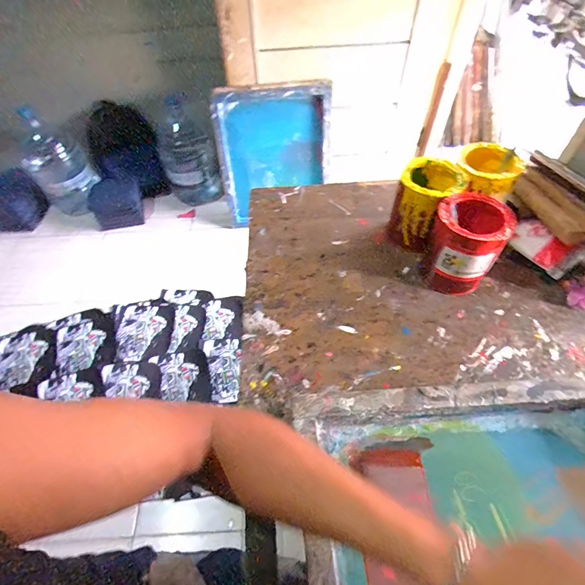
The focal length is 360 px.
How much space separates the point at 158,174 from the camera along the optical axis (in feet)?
5.558

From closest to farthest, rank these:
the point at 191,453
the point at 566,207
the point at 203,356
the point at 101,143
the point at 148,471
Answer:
1. the point at 148,471
2. the point at 191,453
3. the point at 566,207
4. the point at 203,356
5. the point at 101,143

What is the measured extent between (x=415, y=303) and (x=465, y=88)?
1.653 m

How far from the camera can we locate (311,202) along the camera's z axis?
0.792 m

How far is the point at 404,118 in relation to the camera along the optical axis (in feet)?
4.994

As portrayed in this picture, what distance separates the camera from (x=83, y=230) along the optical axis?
167.9 centimetres

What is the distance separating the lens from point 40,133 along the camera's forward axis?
4.997ft

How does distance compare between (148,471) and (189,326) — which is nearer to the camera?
(148,471)

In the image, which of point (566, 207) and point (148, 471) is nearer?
point (148, 471)

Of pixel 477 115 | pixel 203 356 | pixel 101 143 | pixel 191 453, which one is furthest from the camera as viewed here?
pixel 477 115

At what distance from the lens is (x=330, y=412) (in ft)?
1.537

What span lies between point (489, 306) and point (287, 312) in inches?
13.65

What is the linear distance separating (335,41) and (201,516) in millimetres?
1647

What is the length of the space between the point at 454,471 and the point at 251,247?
1.677 feet

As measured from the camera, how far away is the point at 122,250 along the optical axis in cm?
170.2

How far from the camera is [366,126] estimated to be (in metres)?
1.483

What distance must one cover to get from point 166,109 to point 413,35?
3.357 ft

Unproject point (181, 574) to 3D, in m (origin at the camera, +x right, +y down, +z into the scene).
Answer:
(-0.137, 0.346, 0.436)

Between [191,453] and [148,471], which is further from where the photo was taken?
[191,453]

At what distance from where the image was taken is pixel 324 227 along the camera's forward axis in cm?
73.8

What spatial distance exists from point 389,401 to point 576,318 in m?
0.370

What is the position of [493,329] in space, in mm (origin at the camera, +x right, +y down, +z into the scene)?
(330, 60, 582)

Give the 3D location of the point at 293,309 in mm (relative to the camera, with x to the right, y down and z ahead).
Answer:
(1, 29, 618)
